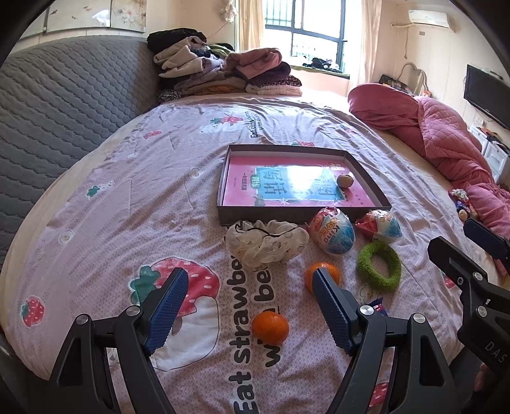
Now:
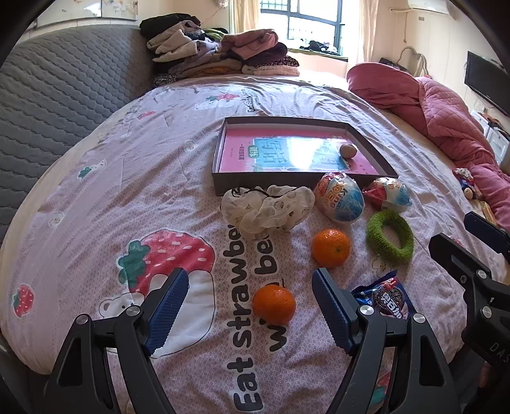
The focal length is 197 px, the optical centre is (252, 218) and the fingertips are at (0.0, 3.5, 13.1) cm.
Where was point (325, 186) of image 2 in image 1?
[320, 222]
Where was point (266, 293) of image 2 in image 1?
[264, 318]
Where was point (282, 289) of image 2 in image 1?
[277, 315]
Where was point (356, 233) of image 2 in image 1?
[347, 264]
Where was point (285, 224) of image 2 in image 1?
[282, 259]
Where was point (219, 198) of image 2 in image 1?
[223, 228]
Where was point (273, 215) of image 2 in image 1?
[272, 251]
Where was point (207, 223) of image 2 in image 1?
[212, 253]
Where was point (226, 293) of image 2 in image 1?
[229, 317]
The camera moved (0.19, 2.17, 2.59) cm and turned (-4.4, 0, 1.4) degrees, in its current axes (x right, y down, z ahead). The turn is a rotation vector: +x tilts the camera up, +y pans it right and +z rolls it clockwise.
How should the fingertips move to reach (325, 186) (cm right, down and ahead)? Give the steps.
In image 1: (320, 222)
Lens distortion: too large to triangulate
Estimated depth ≈ 21.4 cm
Right of the camera ≈ 8.5 cm
Down from the camera ≈ -3.6 cm
From the fingertips = (right, down, depth) − fingertips = (8.5, -3.6, 21.4) − (0.0, 3.5, 13.1) = (8.5, -7.1, 8.3) cm
Would the fingertips close on that exact spot? no
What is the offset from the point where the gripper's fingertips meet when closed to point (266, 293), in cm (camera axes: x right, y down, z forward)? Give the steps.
In image 1: (264, 318)
Lens distortion: small
With the camera's turn undone = (264, 318) rotated by (4.4, 0, -1.4) degrees = (266, 299)
Shift in y = 299 − 293 = 6 px, too small to triangulate
Estimated depth ≈ 15.5 cm
Right of the camera ≈ 1.2 cm
Down from the camera ≈ 6.3 cm
From the fingertips = (right, down, depth) − fingertips = (1.2, 6.3, 15.5) − (0.0, 3.5, 13.1) = (1.2, 2.8, 2.4) cm
Would the fingertips close on that exact spot? no
